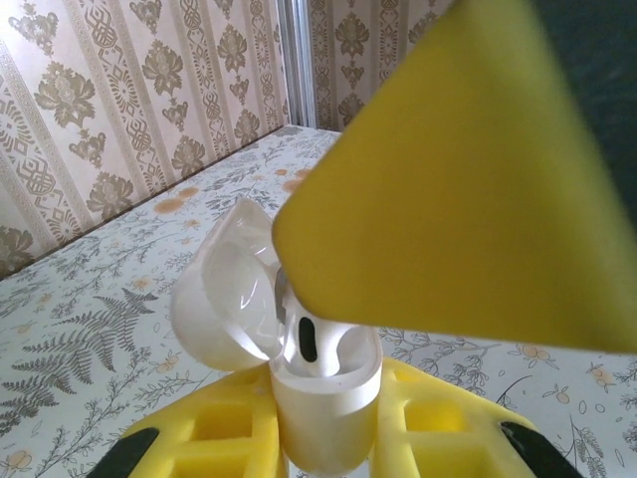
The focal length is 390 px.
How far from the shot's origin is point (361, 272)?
0.141ft

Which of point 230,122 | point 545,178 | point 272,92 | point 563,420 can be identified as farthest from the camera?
point 272,92

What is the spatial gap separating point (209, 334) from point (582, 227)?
5.1 centimetres

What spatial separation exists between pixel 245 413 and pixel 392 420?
0.026m

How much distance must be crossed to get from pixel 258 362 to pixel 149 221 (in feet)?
1.644

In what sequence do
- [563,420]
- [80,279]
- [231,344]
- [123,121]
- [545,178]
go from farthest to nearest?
[123,121]
[80,279]
[563,420]
[231,344]
[545,178]

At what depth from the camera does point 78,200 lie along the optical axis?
0.496 metres

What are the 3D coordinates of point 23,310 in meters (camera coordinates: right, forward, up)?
(-0.302, 0.388, -0.071)

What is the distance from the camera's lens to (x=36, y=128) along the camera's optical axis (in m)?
0.437

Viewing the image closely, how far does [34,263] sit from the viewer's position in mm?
469

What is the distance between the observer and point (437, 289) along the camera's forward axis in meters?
0.038

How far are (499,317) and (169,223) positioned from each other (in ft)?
1.702

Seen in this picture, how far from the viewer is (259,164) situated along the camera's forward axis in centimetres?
64.0

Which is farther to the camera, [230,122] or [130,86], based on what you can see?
[230,122]

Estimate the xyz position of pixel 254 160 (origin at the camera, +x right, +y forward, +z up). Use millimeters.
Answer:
(-114, 653, 133)

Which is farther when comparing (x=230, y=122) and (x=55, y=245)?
(x=230, y=122)

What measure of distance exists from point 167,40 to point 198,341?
0.597 m

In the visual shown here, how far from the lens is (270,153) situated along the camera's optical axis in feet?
2.207

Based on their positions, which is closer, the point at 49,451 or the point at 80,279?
the point at 49,451

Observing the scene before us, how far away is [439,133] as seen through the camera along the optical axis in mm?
33

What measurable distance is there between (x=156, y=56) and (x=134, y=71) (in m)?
0.041

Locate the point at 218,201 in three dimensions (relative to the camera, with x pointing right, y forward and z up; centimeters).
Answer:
(-14.6, 54.6, 5.3)

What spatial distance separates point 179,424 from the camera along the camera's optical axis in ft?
0.208
